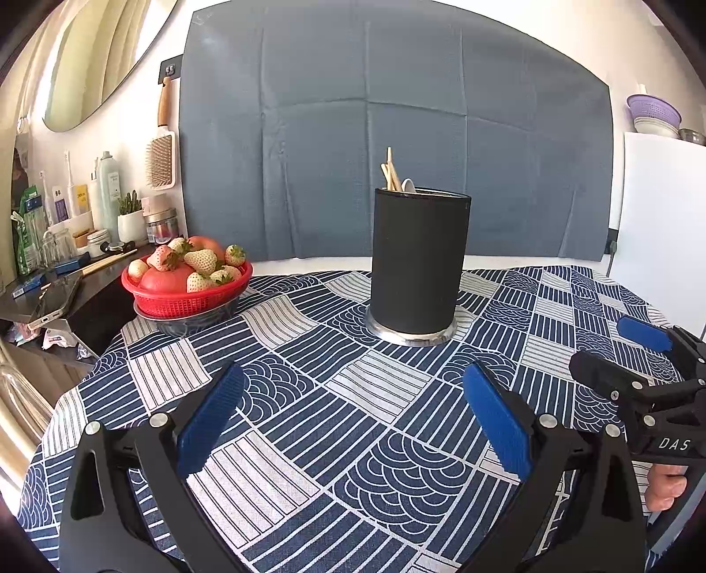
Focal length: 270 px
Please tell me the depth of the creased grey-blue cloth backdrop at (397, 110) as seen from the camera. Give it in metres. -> 0.432
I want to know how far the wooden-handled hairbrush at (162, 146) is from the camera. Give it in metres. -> 0.393
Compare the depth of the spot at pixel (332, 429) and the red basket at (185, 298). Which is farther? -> red basket at (185, 298)
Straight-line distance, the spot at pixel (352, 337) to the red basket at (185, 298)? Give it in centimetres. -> 18.7
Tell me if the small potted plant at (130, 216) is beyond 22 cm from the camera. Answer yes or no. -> Yes
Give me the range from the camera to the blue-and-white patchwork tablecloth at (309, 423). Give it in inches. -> 7.6
